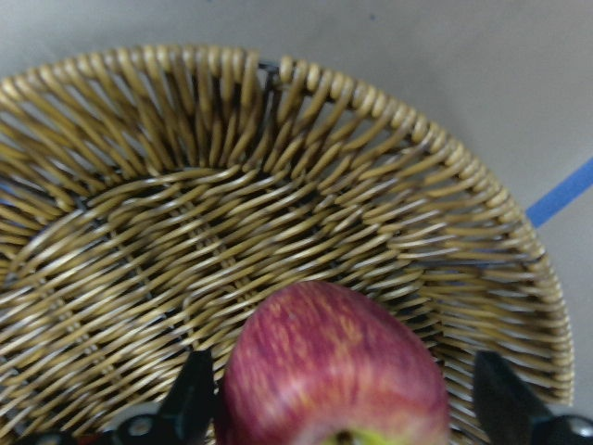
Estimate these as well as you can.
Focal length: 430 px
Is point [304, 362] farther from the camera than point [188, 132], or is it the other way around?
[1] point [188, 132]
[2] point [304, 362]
[1]
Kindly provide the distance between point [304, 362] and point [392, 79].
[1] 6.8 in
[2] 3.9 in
[2]
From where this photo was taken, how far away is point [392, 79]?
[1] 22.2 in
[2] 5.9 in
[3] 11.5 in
[2]
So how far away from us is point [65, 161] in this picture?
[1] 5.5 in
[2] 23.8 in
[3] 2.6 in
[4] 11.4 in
[1]
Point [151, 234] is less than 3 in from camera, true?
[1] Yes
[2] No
[2]
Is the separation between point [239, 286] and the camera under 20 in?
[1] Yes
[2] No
[1]
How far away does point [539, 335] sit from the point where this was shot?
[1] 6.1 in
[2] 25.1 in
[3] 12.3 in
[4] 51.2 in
[1]
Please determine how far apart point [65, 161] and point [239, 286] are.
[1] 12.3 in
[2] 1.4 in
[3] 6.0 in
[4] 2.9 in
[4]
